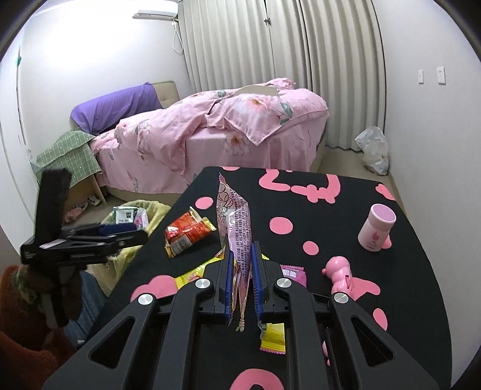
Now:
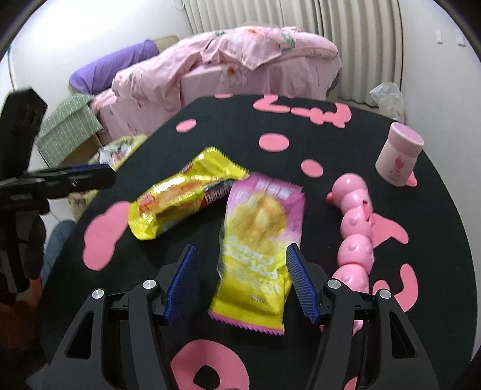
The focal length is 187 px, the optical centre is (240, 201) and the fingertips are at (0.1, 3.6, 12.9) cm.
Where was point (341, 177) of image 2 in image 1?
[332, 259]
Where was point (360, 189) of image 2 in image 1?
[344, 267]
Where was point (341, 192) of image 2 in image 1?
[331, 270]
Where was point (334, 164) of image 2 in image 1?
[327, 240]
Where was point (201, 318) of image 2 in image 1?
[244, 353]
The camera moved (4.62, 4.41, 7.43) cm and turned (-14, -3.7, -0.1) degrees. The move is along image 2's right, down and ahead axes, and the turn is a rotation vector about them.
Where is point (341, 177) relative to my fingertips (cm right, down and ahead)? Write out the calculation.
Match in image 1: (332, 259)
Lens distortion: too large to triangulate
Estimated depth ≈ 14.6 cm
Right of the camera ≈ 8.9 cm
Down from the camera ≈ -2.1 cm
Offset = (right, down, depth) − fingertips = (8.9, -2.1, 14.6) − (0.1, 3.6, 12.9) = (8.8, -5.7, 1.7) cm
Is that point where the fingertips would close? no
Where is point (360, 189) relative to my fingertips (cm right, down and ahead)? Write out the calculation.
Match in image 1: (344, 267)
Lens distortion: too large to triangulate
Estimated depth ≈ 13.0 cm
Right of the camera ≈ 9.9 cm
Down from the camera ≈ -1.0 cm
Offset = (right, down, depth) − fingertips = (9.9, -1.0, 13.0) − (0.1, 3.6, 12.9) = (9.8, -4.6, 0.1) cm
Is that point where the fingertips would close? no
